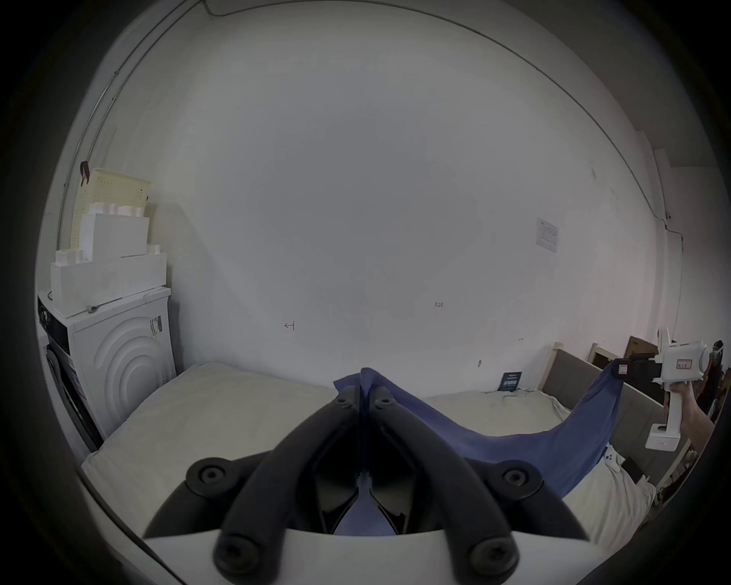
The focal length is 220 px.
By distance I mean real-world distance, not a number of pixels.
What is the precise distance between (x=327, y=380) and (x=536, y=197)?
151.8cm

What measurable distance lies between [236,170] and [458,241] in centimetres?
107.0

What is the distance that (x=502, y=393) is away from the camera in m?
1.01

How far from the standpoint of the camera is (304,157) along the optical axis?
0.79 m

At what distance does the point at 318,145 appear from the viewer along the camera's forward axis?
2.562 feet

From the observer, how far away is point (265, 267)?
85.3 cm

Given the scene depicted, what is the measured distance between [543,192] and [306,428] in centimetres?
153.9

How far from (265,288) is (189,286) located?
431mm

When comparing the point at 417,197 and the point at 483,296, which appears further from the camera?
the point at 483,296

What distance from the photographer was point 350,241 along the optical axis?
86.8cm

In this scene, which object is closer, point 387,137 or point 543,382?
point 387,137

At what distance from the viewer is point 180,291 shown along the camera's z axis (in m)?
0.83

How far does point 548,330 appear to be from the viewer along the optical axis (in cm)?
106.6

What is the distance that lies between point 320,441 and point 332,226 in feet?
2.83

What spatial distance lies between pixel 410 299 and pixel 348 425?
2.901 feet

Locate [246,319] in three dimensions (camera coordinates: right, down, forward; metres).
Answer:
(-0.539, 0.118, 0.881)

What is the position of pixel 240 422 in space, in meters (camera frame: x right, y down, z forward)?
(-0.421, 0.434, 0.564)

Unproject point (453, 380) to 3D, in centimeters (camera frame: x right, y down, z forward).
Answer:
(46.1, 46.1, 102.8)

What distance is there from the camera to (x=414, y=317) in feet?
3.12

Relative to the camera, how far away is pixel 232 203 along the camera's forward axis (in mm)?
790

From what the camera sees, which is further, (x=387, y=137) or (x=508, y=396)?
(x=508, y=396)
